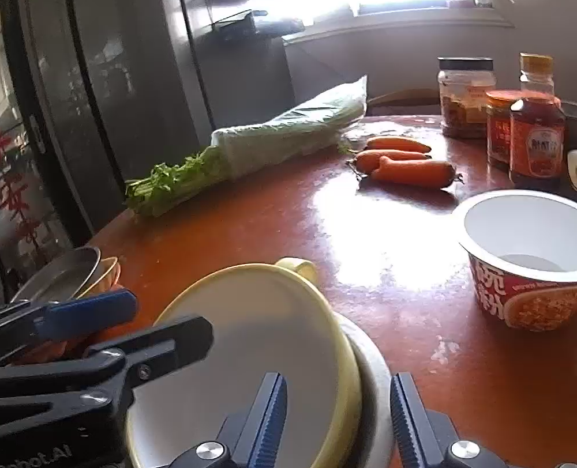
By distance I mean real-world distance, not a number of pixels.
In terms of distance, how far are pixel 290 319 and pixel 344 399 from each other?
54 millimetres

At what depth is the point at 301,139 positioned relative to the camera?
550 mm

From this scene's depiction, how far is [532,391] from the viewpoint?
13.8 cm

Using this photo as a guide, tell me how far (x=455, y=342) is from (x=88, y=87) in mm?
1432

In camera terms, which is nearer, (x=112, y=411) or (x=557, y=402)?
(x=112, y=411)

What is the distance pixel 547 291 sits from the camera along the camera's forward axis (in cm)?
14.6

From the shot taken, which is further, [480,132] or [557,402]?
[480,132]

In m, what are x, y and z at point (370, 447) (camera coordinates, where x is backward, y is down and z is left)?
(-0.096, 0.067, -0.025)

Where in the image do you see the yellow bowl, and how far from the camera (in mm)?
(244, 358), 156 mm

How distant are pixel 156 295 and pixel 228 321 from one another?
0.18 m

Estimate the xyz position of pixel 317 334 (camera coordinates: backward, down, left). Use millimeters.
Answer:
(-140, 41, -11)

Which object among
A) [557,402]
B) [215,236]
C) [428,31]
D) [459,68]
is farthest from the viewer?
[428,31]

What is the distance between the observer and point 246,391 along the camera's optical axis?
0.493ft

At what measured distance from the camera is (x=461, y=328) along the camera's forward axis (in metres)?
0.19

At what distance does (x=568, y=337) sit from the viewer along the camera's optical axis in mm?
158

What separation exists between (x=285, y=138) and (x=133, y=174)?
91.6 centimetres

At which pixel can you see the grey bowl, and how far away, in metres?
(371, 415), 0.104 metres

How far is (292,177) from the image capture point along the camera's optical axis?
0.50 metres

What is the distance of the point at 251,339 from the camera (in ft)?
0.52
